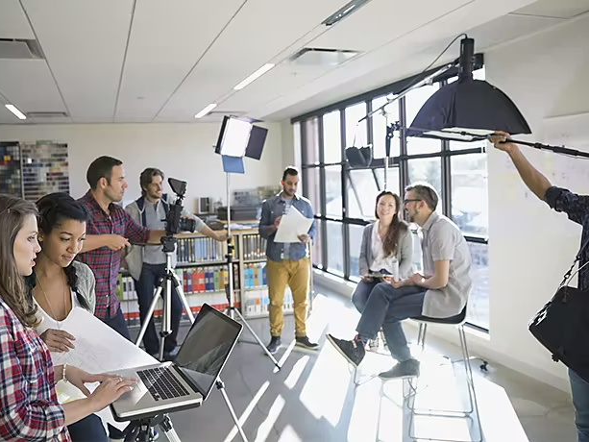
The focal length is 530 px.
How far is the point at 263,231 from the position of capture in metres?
4.54

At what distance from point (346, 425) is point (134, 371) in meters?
1.82

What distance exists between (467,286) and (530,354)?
1.15 metres

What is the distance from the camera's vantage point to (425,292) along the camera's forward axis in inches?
128

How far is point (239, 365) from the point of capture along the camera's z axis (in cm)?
429

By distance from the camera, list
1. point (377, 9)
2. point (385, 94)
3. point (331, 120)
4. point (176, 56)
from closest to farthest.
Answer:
point (377, 9) → point (176, 56) → point (385, 94) → point (331, 120)

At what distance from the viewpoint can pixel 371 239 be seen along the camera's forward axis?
4050 millimetres

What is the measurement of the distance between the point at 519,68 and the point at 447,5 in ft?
4.16

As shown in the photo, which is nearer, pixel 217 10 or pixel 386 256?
pixel 217 10

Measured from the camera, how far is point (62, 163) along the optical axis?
315 inches

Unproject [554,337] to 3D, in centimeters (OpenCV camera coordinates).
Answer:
(100, 45, 207)

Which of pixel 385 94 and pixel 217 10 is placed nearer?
pixel 217 10

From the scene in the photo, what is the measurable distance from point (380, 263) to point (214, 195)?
5.07 m

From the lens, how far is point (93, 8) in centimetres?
270

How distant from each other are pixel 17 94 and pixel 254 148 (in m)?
2.66

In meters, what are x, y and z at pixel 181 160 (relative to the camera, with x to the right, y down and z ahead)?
(-1.83, -0.97, 8.44)

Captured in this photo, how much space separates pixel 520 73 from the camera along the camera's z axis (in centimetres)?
394

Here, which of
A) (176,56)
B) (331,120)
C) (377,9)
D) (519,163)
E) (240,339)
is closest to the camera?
(519,163)

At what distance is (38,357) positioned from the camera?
130cm

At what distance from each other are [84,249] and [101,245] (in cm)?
9

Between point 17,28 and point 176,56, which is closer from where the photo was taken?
point 17,28

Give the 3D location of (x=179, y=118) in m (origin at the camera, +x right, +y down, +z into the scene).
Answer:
(-1.73, -1.53, 7.84)

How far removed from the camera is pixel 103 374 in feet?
5.53
